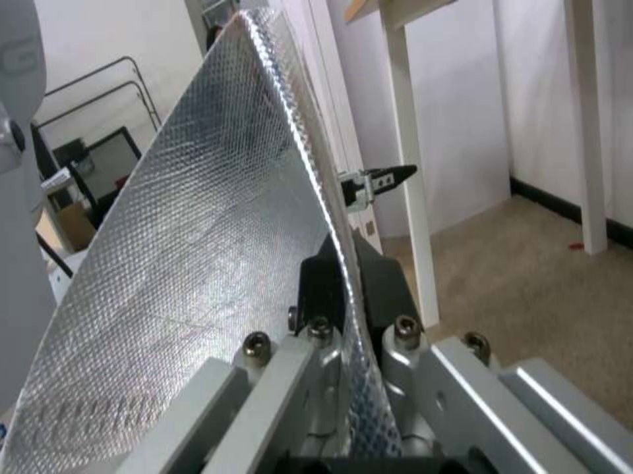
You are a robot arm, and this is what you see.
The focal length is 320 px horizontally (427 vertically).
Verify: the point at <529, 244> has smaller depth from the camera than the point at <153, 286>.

No

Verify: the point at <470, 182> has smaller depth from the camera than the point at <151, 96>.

Yes

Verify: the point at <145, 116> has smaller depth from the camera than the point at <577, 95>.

No

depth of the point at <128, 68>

2.82 metres

